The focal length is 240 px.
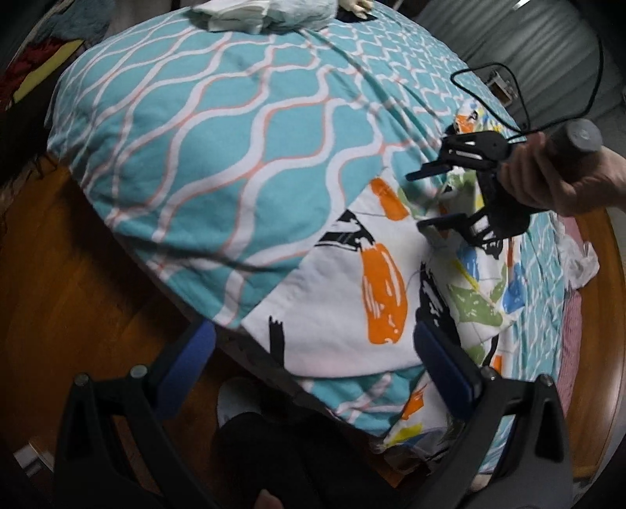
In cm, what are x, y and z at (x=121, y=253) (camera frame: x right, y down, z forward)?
(-60.9, -0.8, 58.4)

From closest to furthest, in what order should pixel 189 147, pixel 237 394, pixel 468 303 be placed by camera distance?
pixel 189 147 → pixel 468 303 → pixel 237 394

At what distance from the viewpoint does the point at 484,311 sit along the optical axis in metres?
0.262

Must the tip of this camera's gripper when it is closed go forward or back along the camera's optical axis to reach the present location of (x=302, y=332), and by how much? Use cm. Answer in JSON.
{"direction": "forward", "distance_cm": 7.6}

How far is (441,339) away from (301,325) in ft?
0.445

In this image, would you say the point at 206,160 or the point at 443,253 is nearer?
the point at 206,160

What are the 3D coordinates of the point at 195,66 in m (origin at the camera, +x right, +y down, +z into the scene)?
(-0.156, -0.251, 0.213)

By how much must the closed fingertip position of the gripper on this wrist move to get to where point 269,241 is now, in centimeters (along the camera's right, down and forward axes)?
(-3.7, -4.7, 7.1)

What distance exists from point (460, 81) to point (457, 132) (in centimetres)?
55.5

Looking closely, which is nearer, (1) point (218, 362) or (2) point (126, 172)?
(2) point (126, 172)

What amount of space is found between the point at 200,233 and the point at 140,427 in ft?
0.603

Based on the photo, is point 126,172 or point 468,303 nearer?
point 126,172

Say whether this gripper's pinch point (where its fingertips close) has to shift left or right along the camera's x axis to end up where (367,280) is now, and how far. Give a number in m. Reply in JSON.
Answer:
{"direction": "right", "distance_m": 0.051}

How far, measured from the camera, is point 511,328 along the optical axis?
30.0 centimetres

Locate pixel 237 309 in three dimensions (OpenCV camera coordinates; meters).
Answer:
(-0.071, 0.051, 0.216)

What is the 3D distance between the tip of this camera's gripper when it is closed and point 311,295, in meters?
0.075

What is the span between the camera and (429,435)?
251 mm

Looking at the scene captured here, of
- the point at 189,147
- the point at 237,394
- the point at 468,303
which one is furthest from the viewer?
the point at 237,394

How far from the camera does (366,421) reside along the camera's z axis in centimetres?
25.0

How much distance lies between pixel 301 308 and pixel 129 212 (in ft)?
0.713

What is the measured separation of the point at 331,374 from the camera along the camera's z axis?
0.677ft

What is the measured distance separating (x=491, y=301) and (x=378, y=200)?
0.738 ft

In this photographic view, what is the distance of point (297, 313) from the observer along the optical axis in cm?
20.5

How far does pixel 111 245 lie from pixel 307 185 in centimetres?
74.0

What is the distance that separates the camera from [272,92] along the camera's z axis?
24.1 centimetres

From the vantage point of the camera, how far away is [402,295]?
0.747ft

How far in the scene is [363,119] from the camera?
28.5 cm
